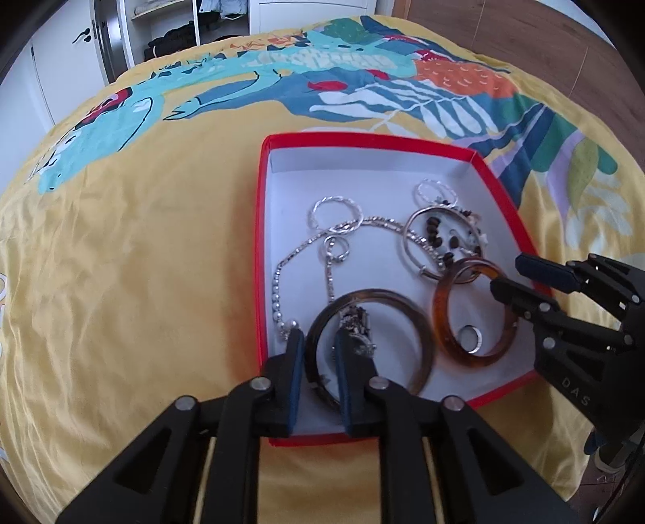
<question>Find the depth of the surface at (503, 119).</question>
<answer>Approximately 286 millimetres</answer>
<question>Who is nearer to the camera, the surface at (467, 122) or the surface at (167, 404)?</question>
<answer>The surface at (167, 404)</answer>
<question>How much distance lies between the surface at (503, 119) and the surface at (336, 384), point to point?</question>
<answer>Approximately 491 millimetres</answer>
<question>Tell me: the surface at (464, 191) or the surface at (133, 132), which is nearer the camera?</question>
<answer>The surface at (464, 191)</answer>
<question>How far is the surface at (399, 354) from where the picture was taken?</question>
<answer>Approximately 138 millimetres</answer>
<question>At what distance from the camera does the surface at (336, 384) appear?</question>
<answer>Approximately 125 millimetres</answer>
